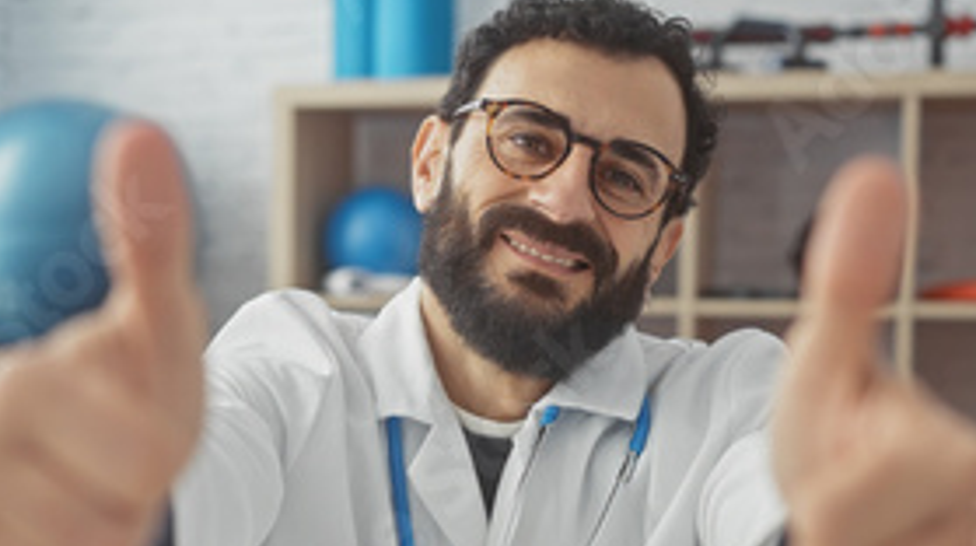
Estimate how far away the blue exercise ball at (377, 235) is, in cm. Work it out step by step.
Opposite edges: (322, 230), (421, 230)
Real size: about 23.9 cm
Size in pixels = 421 - 322 = 99 px
Focal length: about 1350 px
Distance = focal length * real size / size in pixels = 1350 * 23.9 / 99 = 325.9 cm
